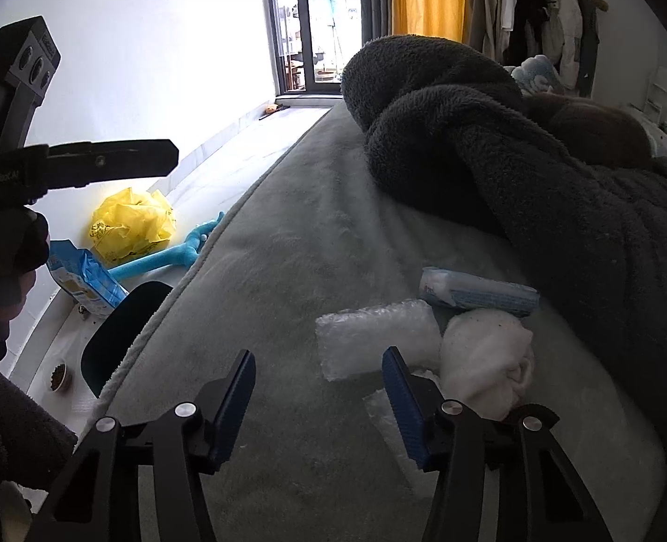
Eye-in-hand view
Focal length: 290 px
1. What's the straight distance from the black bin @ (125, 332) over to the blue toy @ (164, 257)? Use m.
Straight line: 0.455 m.
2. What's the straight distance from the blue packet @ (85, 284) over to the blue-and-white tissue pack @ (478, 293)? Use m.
Straight line: 0.805 m.
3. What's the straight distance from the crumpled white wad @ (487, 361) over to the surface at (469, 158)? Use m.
Straight line: 0.154 m.
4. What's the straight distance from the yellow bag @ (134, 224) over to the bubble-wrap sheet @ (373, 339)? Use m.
Straight line: 0.988 m.
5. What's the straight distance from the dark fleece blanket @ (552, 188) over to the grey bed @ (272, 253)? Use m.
Straight line: 0.225 m.
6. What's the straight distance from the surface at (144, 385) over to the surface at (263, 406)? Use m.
Straight line: 0.085 m.
